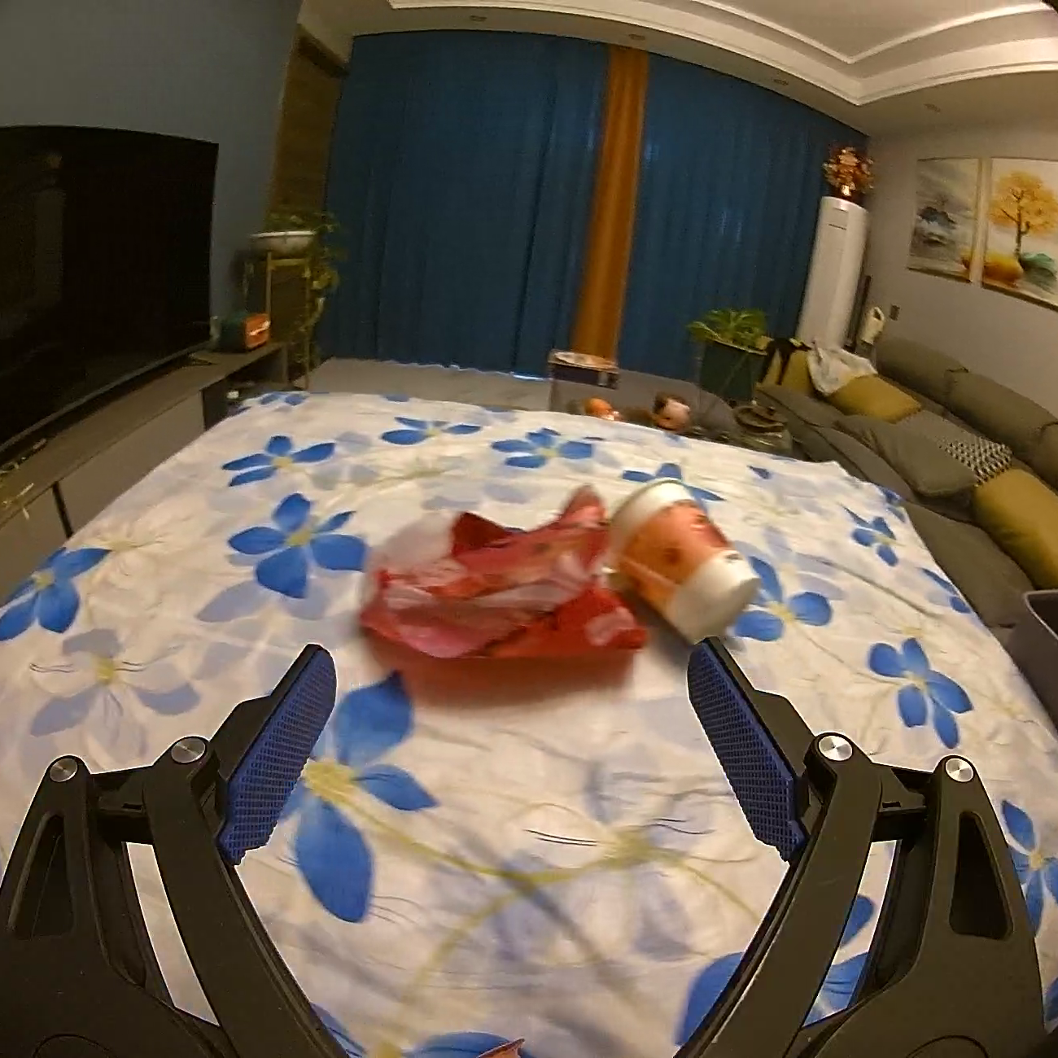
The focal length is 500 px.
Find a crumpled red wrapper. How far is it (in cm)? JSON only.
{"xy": [499, 597], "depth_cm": 22.0}
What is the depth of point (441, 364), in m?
3.16
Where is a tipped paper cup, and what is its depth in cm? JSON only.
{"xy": [682, 561], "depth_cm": 25.3}
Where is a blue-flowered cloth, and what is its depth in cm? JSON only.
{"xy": [519, 855], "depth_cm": 15.4}
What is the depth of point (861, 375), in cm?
207.1
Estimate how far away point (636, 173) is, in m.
2.48
